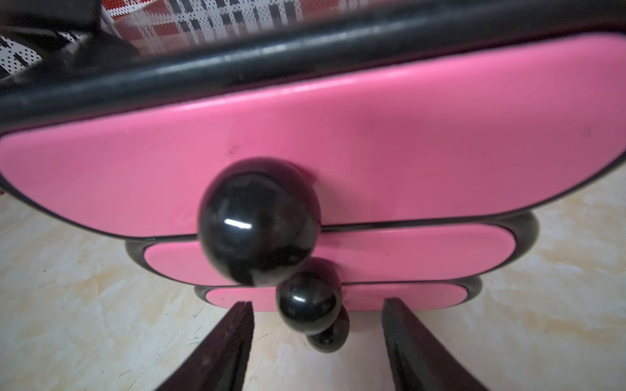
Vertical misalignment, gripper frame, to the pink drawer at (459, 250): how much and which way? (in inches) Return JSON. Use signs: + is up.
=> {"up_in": 1.0}
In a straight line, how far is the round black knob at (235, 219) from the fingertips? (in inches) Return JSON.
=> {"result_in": 2.6}
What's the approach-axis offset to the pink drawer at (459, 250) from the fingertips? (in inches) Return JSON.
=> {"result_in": 0.5}
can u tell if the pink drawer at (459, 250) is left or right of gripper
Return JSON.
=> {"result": "right"}
